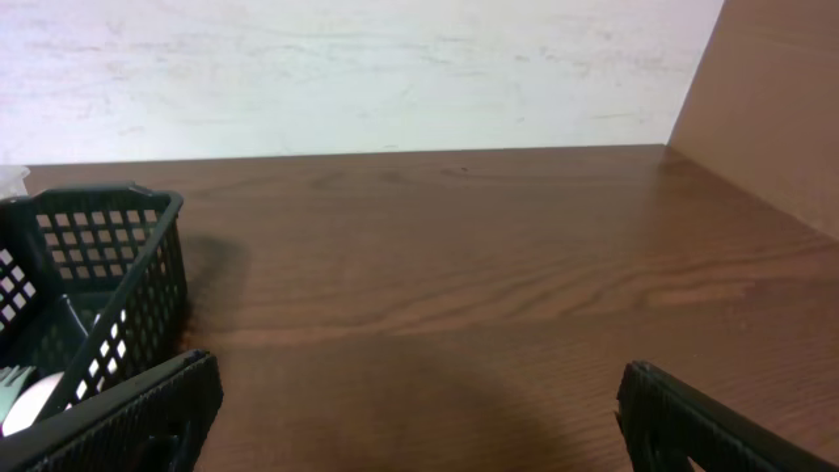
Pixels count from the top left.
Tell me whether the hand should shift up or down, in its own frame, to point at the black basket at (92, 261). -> down
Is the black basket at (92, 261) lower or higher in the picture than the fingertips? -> higher
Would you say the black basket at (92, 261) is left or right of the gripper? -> left
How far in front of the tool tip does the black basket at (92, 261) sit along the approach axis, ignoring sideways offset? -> 21.3 cm
